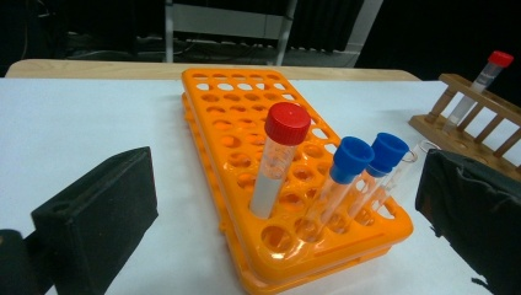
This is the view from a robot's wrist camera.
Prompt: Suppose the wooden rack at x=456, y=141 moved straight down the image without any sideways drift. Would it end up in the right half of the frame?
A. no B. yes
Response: B.

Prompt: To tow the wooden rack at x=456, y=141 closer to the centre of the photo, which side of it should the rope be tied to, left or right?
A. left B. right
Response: A.

